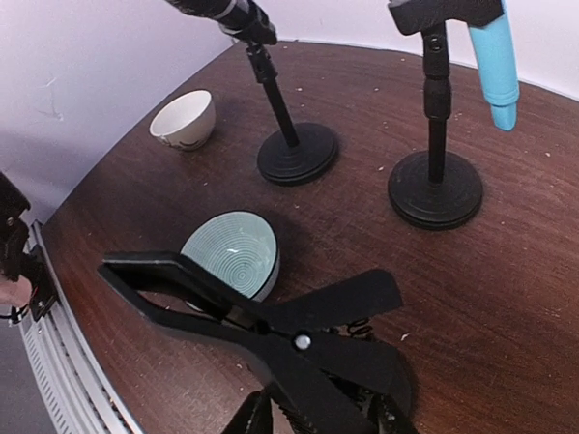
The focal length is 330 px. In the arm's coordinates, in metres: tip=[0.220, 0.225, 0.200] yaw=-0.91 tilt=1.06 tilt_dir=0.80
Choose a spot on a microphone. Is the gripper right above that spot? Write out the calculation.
Microphone: pixel (242, 19)
Spot straight below the gripper: (373, 424)
Gap right in the image: about -0.060 m
Gap up in the image: about 0.293 m
Image right, in the arm's axes = (cos(yaw), sin(yaw)) = (cos(-0.91), sin(-0.91)) = (0.614, -0.790)
Image up, in the arm's axes = (-sin(yaw), cos(yaw)) = (0.790, 0.614)
Move = gap right * image right + gap up * image up = -0.060 * (0.614, -0.790) + 0.293 * (0.790, 0.614) = (0.195, 0.227) m
Target = tip + move = (0.220, 0.225) + (0.195, 0.227) = (0.415, 0.452) m
Length of the move = sqrt(0.195^2 + 0.227^2) = 0.299 m
Lined up (within 0.02 m)? 0.299 >= 0.02, so no
